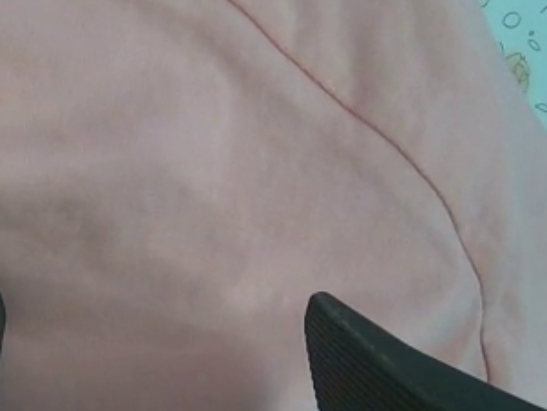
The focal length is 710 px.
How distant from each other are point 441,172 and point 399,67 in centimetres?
3.0

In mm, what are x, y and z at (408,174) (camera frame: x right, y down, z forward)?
(34, -8, 192)

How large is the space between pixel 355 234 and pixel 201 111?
52 millimetres

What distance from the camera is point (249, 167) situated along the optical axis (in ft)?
0.571

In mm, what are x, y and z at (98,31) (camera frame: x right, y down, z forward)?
(-38, -38, 150)

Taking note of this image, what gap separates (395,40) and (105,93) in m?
0.077

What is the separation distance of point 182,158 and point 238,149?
17 mm

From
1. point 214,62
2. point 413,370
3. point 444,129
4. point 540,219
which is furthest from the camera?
point 540,219

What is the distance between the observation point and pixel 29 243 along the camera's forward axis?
0.139 meters

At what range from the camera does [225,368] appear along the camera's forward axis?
166 millimetres

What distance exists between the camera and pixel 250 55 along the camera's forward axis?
6.78 inches

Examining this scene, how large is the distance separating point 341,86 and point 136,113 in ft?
0.182

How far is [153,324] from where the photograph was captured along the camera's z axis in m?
0.155

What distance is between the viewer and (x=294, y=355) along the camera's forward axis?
0.584ft

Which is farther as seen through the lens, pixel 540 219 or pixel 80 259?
pixel 540 219

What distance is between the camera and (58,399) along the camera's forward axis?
14.6 cm

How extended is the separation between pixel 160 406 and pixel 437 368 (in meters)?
0.076

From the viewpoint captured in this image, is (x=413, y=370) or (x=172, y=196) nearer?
(x=413, y=370)

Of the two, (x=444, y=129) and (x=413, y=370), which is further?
(x=444, y=129)

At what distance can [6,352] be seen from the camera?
0.459 ft

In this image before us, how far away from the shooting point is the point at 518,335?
9.39 inches

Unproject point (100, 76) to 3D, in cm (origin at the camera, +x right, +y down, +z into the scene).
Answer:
(-3.7, -2.8, 15.0)

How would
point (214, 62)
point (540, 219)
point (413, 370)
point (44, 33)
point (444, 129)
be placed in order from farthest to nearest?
point (540, 219) → point (444, 129) → point (214, 62) → point (44, 33) → point (413, 370)
